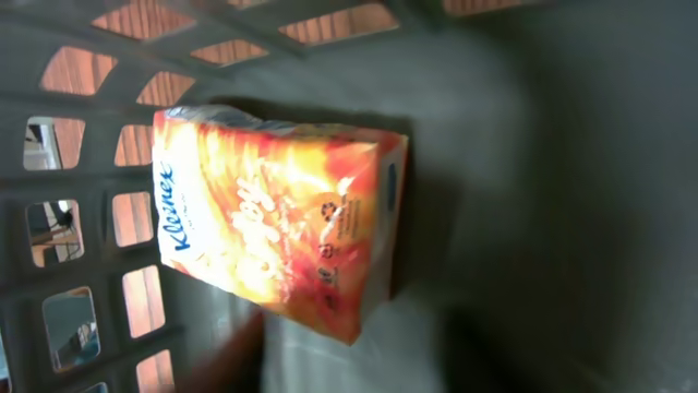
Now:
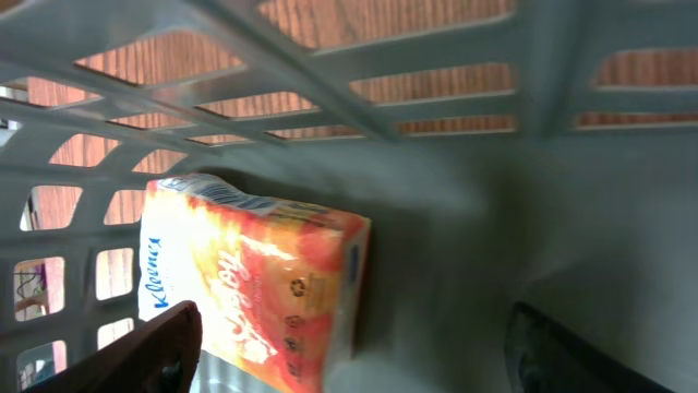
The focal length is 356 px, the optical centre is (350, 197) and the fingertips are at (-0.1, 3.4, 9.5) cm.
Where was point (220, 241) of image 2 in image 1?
[237, 169]
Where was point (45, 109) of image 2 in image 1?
[15, 5]
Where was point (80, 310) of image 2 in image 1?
[100, 257]
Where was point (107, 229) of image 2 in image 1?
[120, 171]
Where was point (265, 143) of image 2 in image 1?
[280, 53]
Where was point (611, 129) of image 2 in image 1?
out of view
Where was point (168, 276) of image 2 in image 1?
[186, 214]
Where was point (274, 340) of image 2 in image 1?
[306, 273]
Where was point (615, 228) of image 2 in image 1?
out of view
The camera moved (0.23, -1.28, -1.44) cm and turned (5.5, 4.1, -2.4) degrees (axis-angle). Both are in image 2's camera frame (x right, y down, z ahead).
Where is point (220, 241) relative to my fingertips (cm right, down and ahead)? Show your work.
Match in image 1: (237, 169)
Lens distortion: small
With the camera's turn undone = (237, 169) rotated by (-5.5, -4.1, 2.4) degrees = (209, 198)
Disparity in y = 198 - 241 = -43 px
Pixels from centre = 198 - 197 = 1 px
Depth = (focal length · move down - pixels from centre · move ahead) / disparity = (356 · (-1.28) - 1 · (-1.44)) / (-43) = (-455.68 - (-1.44)) / (-43) = -454.24 / (-43) = 10.6 cm
Right of the camera = (x - centre x) · depth / focal length = (220 - 350) · 10.6 / 356 = -3.9 cm
Down from the camera = (y - centre y) · depth / focal length = (241 - 197) · 10.6 / 356 = 1.3 cm
From the fingertips = (right, down, depth) - fingertips = (-3.9, 1.3, 10.6) - (-0.1, 3.4, 9.5) = (-3.8, -2.1, 1.1) cm
Would the fingertips close on that exact spot? no
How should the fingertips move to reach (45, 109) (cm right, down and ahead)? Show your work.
Match in image 1: (15, 5)
Lens distortion: small
With the camera's turn undone = (15, 5) rotated by (-5.5, -4.1, 2.4) degrees = (-10, 21)
Disparity in y = 21 - 109 = -88 px
Pixels from centre = 21 - 197 = -176 px
Depth = (focal length · move down - pixels from centre · move ahead) / disparity = (356 · (-1.28) - (-176) · (-1.44)) / (-88) = (-455.68 - 253.44) / (-88) = -709.12 / (-88) = 8.1 cm
Right of the camera = (x - centre x) · depth / focal length = (45 - 350) · 8.1 / 356 = -6.9 cm
Down from the camera = (y - centre y) · depth / focal length = (109 - 197) · 8.1 / 356 = -2.0 cm
From the fingertips = (right, down, depth) - fingertips = (-6.9, -2.0, 8.1) - (-0.1, 3.4, 9.5) = (-6.8, -5.4, -1.4) cm
Would the fingertips close on that exact spot? no
